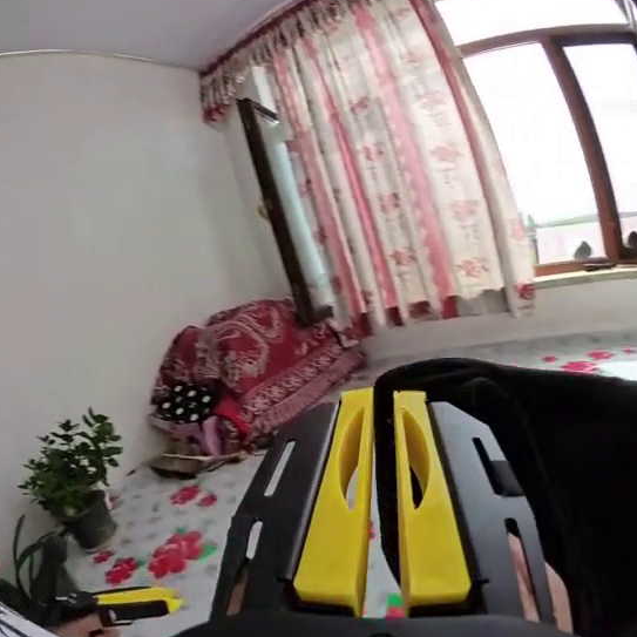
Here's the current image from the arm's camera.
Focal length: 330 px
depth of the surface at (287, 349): 219 cm
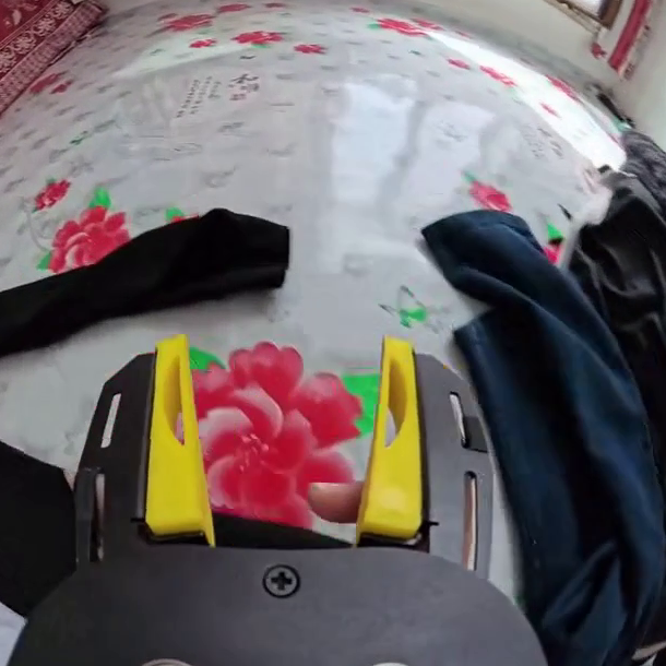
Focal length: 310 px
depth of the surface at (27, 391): 31 cm
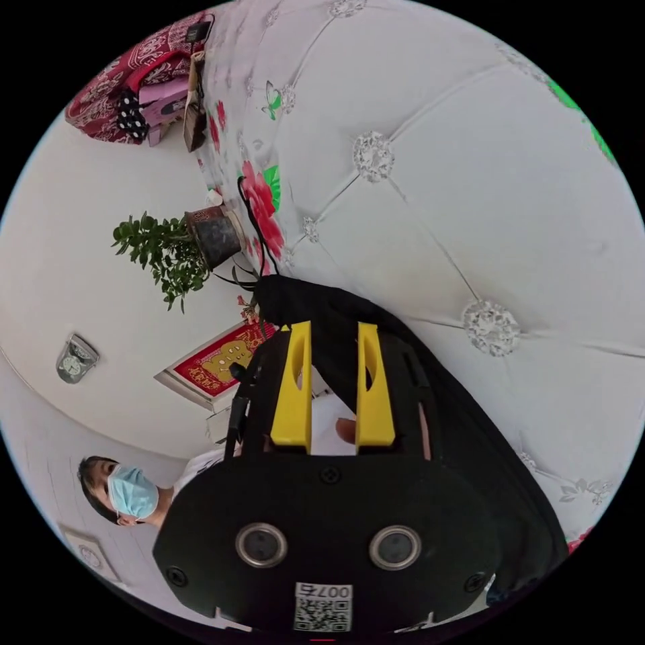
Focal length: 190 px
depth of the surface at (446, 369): 17 cm
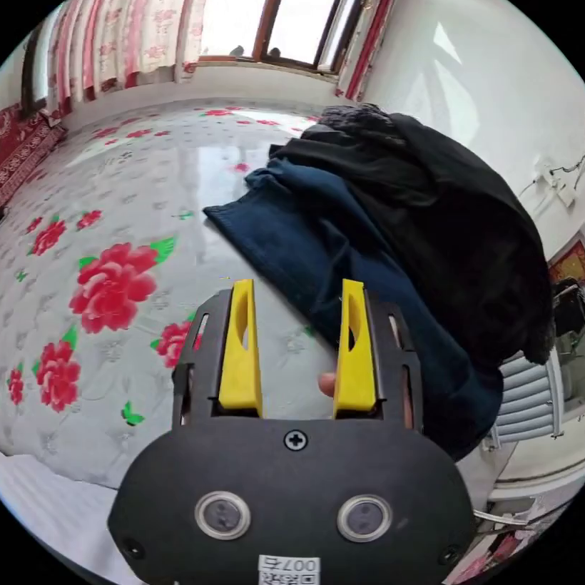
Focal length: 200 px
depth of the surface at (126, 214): 44 cm
